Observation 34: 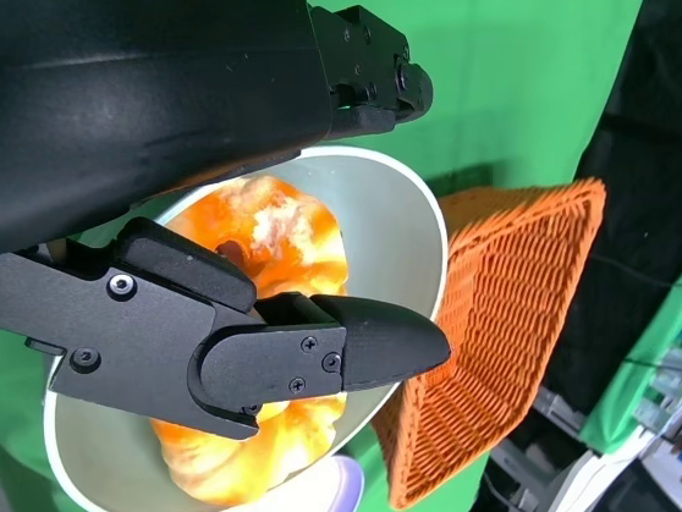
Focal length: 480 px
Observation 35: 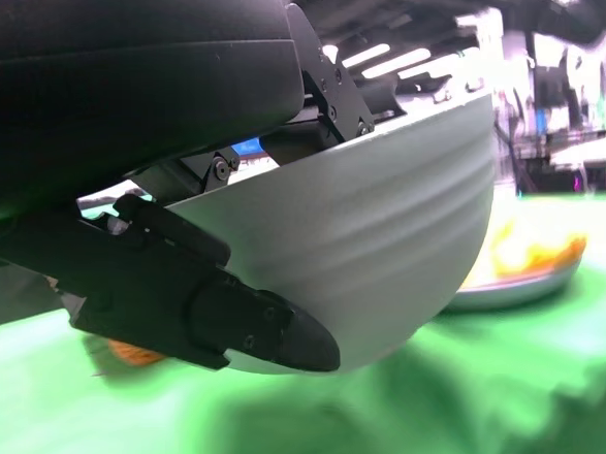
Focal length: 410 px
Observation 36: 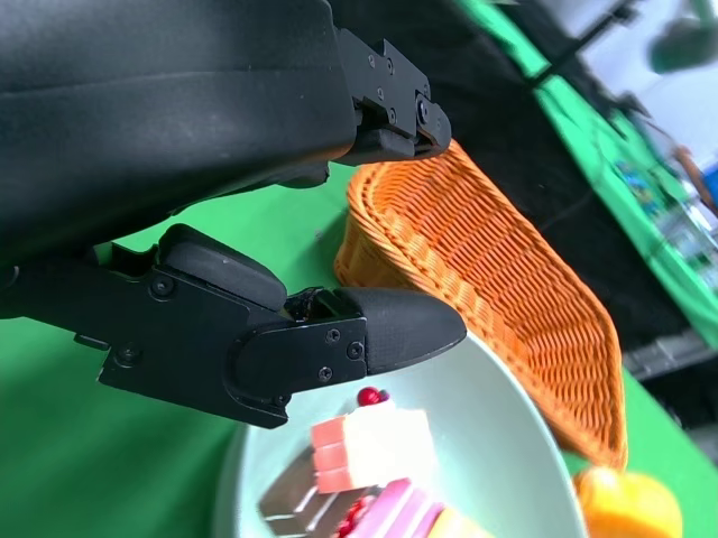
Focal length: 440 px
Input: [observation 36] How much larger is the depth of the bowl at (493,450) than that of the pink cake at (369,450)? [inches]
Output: 2.6
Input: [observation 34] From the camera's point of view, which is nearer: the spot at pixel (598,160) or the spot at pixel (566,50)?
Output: spot at pixel (566,50)
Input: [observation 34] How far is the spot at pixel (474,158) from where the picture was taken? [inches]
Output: 15.3
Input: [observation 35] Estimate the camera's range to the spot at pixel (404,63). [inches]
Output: 193.9
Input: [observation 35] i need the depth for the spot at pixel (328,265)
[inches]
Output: 5.7
